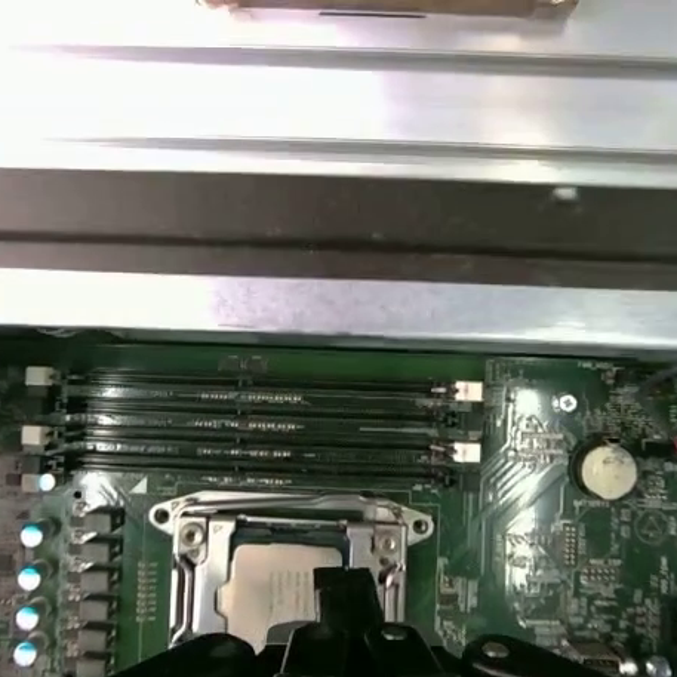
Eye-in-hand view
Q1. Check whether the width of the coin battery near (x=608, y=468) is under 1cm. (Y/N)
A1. N

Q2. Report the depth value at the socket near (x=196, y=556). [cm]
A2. 21cm

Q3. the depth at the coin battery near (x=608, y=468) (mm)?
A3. 208mm

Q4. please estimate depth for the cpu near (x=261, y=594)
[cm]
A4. 20cm

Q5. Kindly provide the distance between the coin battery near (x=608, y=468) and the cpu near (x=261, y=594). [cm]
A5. 13cm

